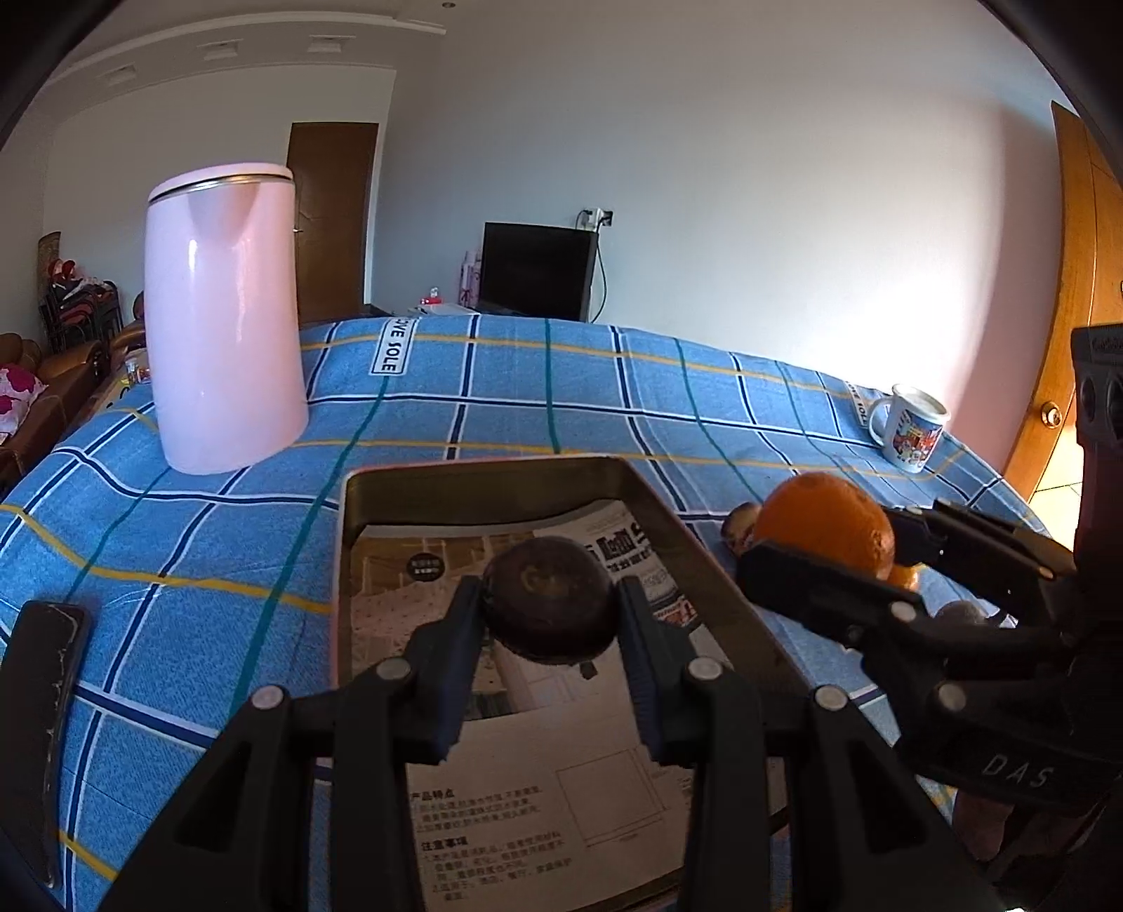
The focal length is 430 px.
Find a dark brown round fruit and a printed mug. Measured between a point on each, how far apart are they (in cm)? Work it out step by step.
Dark brown round fruit: at (552, 609), depth ≈ 10.2 cm
Printed mug: at (910, 432), depth ≈ 40.9 cm
Gap across the image ≈ 47.8 cm
Depth gap = 40.9 − 10.2 = 30.7 cm
Distance = √(gap across the image² + depth gap²) = √(47.8² + 30.7²) = 56.8 cm
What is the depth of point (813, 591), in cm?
8.9
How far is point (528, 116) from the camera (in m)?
1.666
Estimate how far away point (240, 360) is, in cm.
22.9
